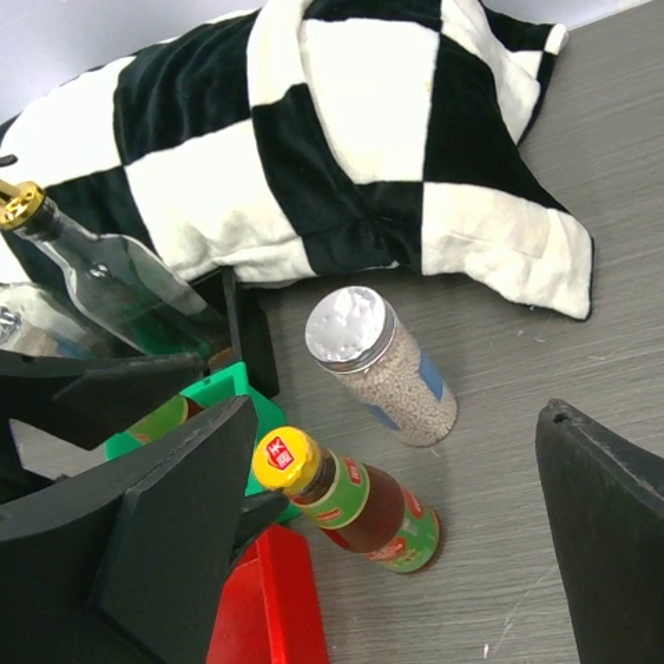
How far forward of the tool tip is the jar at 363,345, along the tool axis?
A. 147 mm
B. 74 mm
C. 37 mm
A. 147 mm

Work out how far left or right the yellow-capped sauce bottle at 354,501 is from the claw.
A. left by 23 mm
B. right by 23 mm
A. left by 23 mm

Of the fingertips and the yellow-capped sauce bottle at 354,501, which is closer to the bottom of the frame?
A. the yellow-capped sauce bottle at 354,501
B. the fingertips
A. the yellow-capped sauce bottle at 354,501

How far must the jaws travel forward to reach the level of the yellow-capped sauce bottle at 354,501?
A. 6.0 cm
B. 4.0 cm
A. 6.0 cm

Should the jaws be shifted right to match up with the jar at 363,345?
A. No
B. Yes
A. No

